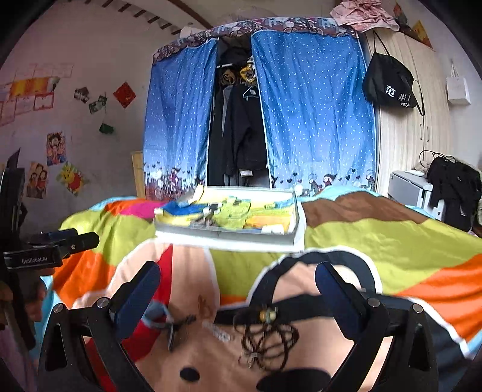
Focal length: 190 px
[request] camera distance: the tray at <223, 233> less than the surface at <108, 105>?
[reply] Yep
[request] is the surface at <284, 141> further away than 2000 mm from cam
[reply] Nope
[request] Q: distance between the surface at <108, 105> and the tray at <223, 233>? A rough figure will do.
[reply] Roughly 259 cm
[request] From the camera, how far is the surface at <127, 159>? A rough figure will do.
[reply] Roughly 220 cm
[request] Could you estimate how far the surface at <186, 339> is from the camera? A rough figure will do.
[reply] Roughly 25 cm
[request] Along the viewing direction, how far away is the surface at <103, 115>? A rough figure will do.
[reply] Roughly 168 cm
